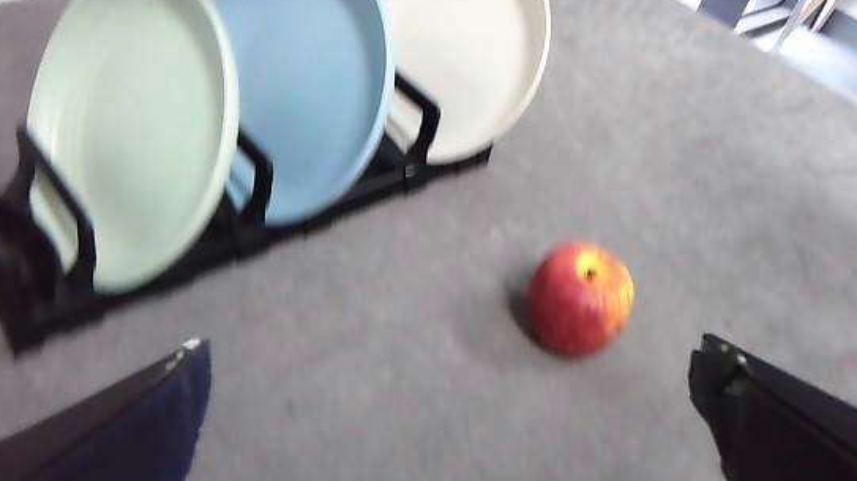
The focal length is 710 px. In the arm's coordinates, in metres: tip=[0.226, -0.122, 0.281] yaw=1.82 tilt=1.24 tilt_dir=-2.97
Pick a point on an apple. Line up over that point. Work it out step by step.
Apple: at (581, 286)
Spot straight below the gripper: below the image
Error right in the image ≈ 0.129 m
Error up in the image ≈ 0.253 m
Image right, in the arm's axes = (cos(yaw), sin(yaw)) = (cos(1.82), sin(1.82)) = (-0.247, 0.969)
Image up, in the arm's axes = (-sin(yaw), cos(yaw)) = (-0.969, -0.247)
Move = error right × image right + error up × image up = 0.129 × (-0.247, 0.969) + 0.253 × (-0.969, -0.247) = (-0.277, 0.063) m
Target = tip + move = (0.226, -0.122) + (-0.277, 0.063) = (-0.051, -0.059) m
Length of the move = √((-0.277)² + 0.063²) = 0.284 m
Already lined up (within 0.02 m)? 0.284 ≥ 0.02, so no
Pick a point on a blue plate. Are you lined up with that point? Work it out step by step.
Blue plate: at (302, 10)
Spot straight below the gripper: below the image
Error right in the image ≈ -0.086 m
Error up in the image ≈ 0.414 m
Image right, in the arm's axes = (cos(yaw), sin(yaw)) = (cos(1.82), sin(1.82)) = (-0.247, 0.969)
Image up, in the arm's axes = (-sin(yaw), cos(yaw)) = (-0.969, -0.247)
Move = error right × image right + error up × image up = -0.086 × (-0.247, 0.969) + 0.414 × (-0.969, -0.247) = (-0.380, -0.186) m
Target = tip + move = (0.226, -0.122) + (-0.380, -0.186) = (-0.154, -0.308) m
Length of the move = √((-0.380)² + (-0.186)²) = 0.423 m
Lined up (within 0.02 m)? 0.423 ≥ 0.02, so no
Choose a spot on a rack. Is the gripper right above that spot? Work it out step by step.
Rack: at (41, 298)
Spot straight below the gripper: below the image
Error right in the image ≈ -0.205 m
Error up in the image ≈ 0.220 m
Image right, in the arm's axes = (cos(yaw), sin(yaw)) = (cos(1.82), sin(1.82)) = (-0.247, 0.969)
Image up, in the arm's axes = (-sin(yaw), cos(yaw)) = (-0.969, -0.247)
Move = error right × image right + error up × image up = -0.205 × (-0.247, 0.969) + 0.220 × (-0.969, -0.247) = (-0.163, -0.253) m
Target = tip + move = (0.226, -0.122) + (-0.163, -0.253) = (0.063, -0.375) m
Length of the move = √((-0.163)² + (-0.253)²) = 0.301 m
Lined up (within 0.02 m)? 0.301 ≥ 0.02, so no
